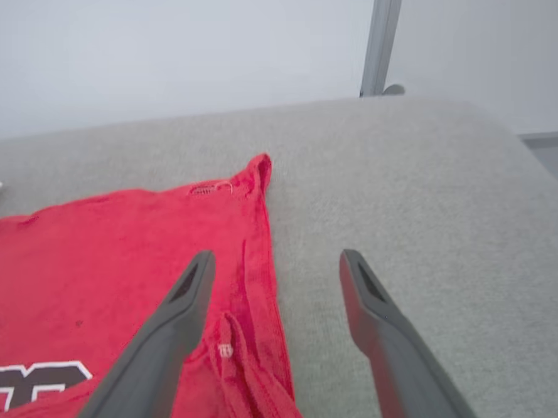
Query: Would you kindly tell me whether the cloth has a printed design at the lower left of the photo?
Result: Yes, it does.
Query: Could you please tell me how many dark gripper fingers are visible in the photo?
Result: There are two dark gripper fingers visible.
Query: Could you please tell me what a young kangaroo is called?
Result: A young kangaroo is called a joey.
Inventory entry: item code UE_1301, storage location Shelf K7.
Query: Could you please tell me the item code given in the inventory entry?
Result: UE_1301
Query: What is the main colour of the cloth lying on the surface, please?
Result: Red
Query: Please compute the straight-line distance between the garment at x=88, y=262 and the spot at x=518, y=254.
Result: 33.4 centimeters
